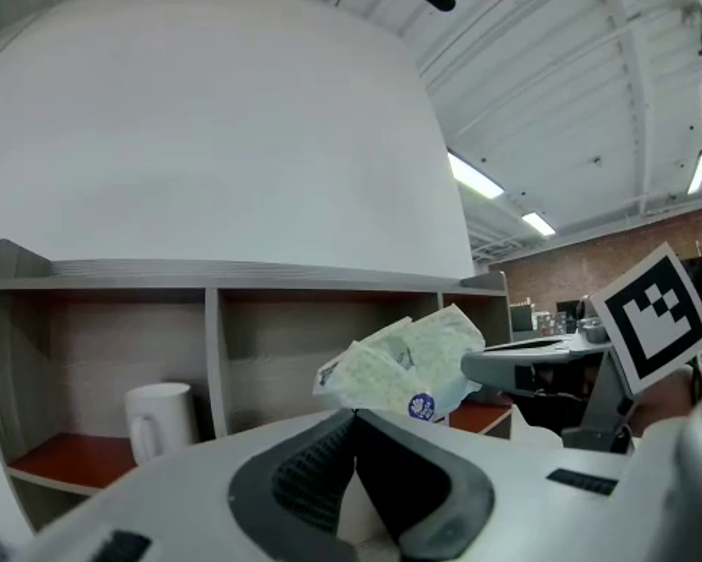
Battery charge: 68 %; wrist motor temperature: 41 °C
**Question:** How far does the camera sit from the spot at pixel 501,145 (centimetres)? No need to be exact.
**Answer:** 176 cm

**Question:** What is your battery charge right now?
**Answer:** My battery charge is 68 %.

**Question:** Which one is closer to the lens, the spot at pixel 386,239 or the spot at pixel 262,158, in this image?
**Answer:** The spot at pixel 262,158

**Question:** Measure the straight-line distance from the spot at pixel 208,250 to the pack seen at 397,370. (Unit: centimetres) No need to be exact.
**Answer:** 31 cm

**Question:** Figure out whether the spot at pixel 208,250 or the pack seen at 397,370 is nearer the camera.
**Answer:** The pack seen at 397,370

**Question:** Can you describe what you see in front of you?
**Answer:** Dark gripper jaws are in front of a grey shelf unit with a mug in one compartment and a pale, crinkled package held or resting near the jaws, with a black-and-white square marker on the right.

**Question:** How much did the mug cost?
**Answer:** I can't tell the mug's price from a photo.

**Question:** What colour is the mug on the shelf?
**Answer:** White

